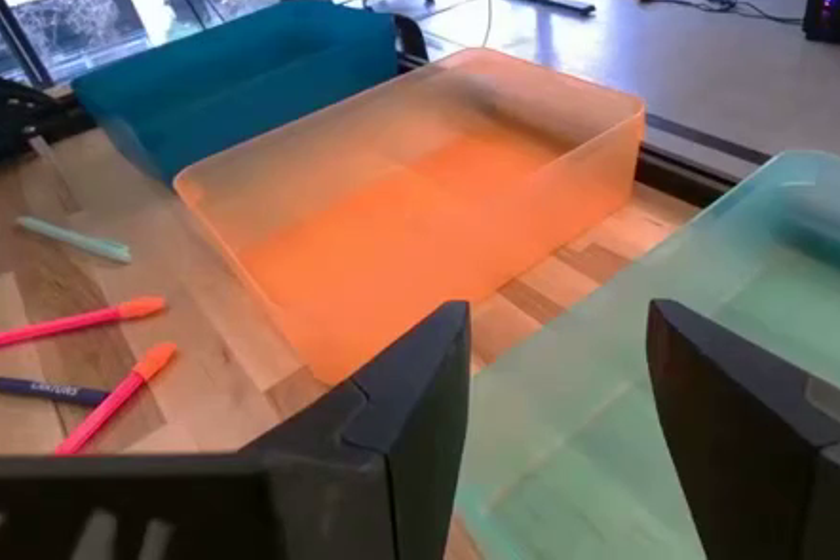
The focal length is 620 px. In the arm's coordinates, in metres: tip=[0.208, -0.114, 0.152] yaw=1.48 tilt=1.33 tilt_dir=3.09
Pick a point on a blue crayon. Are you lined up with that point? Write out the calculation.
Blue crayon: at (59, 392)
Spot straight below the gripper: below the image
Gap right in the image ≈ -0.280 m
Gap up in the image ≈ 0.142 m
Image right, in the arm's axes = (cos(yaw), sin(yaw)) = (cos(1.48), sin(1.48)) = (0.091, 0.996)
Image up, in the arm's axes = (-sin(yaw), cos(yaw)) = (-0.996, 0.091)
Move = gap right * image right + gap up * image up = -0.280 * (0.091, 0.996) + 0.142 * (-0.996, 0.091) = (-0.167, -0.266) m
Goal = tip + move = (0.208, -0.114) + (-0.167, -0.266) = (0.041, -0.380) m
Distance to move = sqrt((-0.167)^2 + (-0.266)^2) = 0.314 m
Lined up (within 0.02 m)? 0.314 >= 0.02, so no
